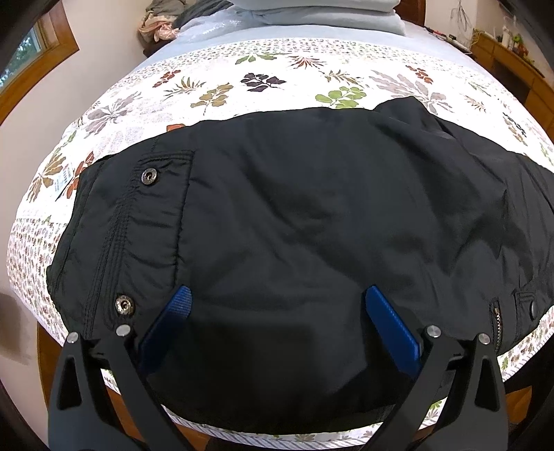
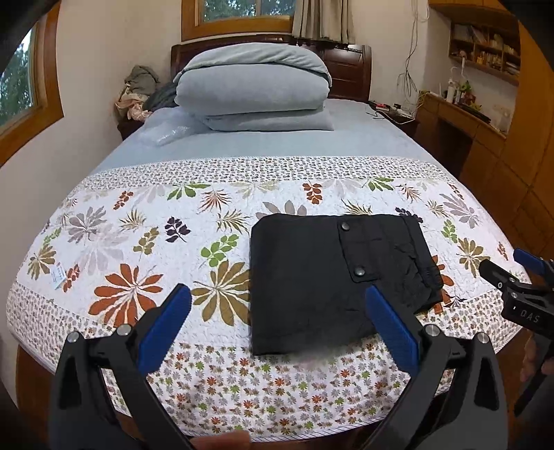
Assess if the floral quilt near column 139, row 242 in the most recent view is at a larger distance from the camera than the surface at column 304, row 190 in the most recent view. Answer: No
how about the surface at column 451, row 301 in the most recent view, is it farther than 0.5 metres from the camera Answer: No
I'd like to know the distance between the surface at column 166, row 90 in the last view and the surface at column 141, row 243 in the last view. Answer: 1.578 metres
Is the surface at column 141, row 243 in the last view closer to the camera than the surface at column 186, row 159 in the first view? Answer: No
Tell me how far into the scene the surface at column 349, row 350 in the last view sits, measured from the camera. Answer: 0.281 metres
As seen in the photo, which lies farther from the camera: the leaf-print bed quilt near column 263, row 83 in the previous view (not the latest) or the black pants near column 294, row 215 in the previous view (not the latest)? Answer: The leaf-print bed quilt
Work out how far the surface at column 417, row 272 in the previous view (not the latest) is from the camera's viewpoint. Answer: 0.099 metres
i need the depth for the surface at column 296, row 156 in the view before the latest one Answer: 0.123 metres
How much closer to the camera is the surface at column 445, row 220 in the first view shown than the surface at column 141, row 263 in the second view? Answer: 0.274 metres
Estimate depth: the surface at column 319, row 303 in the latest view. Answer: 0.279 metres
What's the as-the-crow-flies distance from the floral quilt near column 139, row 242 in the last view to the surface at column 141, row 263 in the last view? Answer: 0.071 metres
